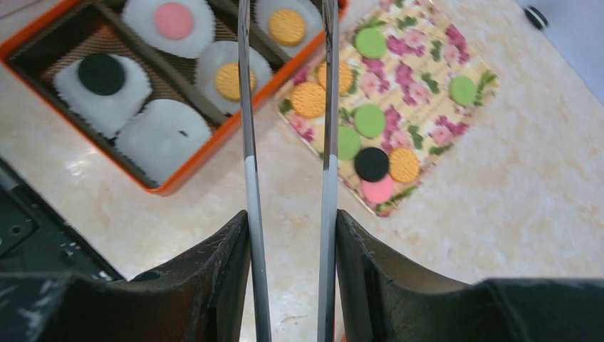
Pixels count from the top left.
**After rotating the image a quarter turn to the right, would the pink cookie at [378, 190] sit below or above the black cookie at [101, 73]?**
below

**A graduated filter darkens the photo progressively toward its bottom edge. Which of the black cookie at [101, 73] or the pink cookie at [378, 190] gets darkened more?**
the pink cookie

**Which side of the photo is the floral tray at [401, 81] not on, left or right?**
left

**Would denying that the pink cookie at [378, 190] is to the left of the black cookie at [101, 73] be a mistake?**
no

